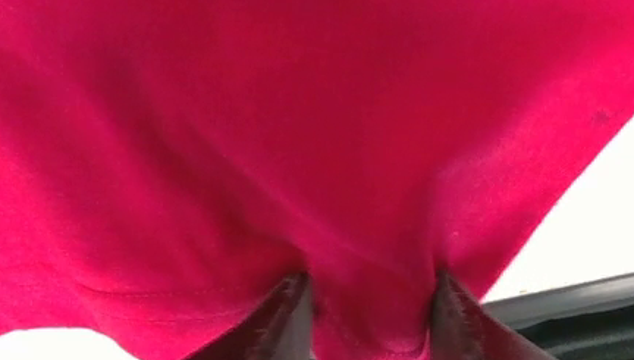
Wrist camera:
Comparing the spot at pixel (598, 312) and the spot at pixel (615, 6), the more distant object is the spot at pixel (598, 312).
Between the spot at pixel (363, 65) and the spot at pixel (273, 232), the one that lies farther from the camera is the spot at pixel (273, 232).
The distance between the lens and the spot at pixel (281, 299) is 0.12 m.
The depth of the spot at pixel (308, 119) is 0.11 m.
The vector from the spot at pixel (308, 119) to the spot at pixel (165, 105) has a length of 0.03 m.
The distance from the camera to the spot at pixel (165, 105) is 0.12 m.
